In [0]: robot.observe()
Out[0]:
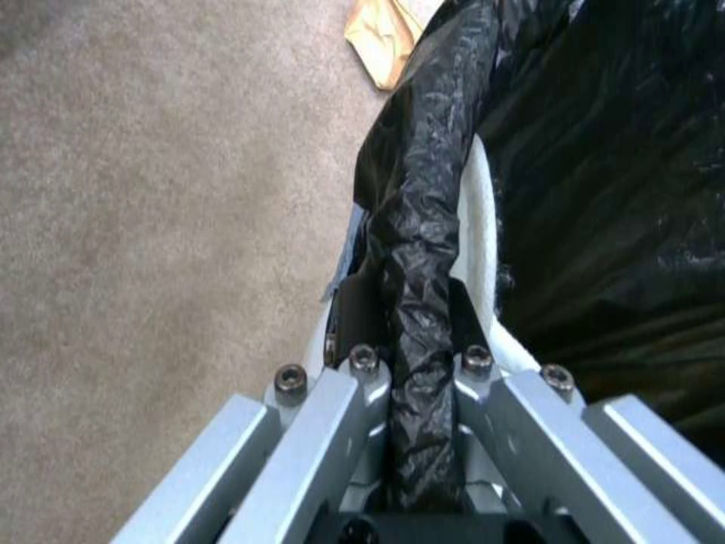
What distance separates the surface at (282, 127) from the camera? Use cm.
54.3 centimetres.
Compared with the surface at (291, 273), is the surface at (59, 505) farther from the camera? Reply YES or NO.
NO.
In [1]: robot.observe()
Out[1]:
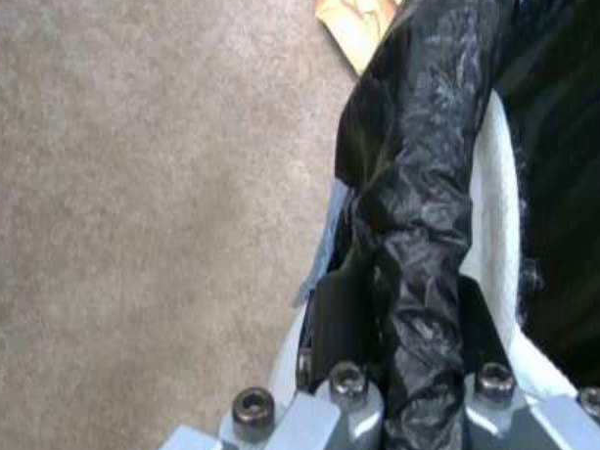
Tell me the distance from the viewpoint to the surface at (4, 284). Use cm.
43.0 centimetres.
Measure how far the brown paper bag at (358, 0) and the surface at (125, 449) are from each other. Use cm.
51.1 centimetres.
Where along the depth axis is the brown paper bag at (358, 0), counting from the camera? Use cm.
67.4 centimetres.
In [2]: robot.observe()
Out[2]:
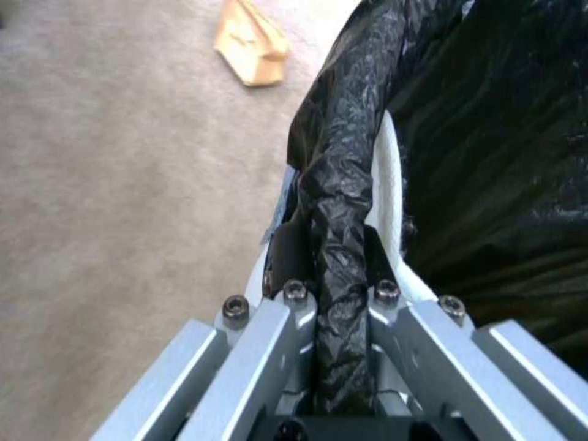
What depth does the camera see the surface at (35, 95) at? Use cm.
45.7 centimetres.
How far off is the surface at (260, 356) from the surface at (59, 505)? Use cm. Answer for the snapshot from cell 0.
19.6 centimetres.
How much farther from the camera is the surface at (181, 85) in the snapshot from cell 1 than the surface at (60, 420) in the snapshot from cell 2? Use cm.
24.7 centimetres.
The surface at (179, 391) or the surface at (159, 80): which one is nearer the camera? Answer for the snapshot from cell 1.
The surface at (179, 391).
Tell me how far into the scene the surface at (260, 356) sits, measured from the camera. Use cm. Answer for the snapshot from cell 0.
42.6 centimetres.
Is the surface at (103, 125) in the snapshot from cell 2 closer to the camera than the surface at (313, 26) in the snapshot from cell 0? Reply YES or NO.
YES.
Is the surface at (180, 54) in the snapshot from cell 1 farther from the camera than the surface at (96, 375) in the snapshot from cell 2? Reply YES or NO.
YES.
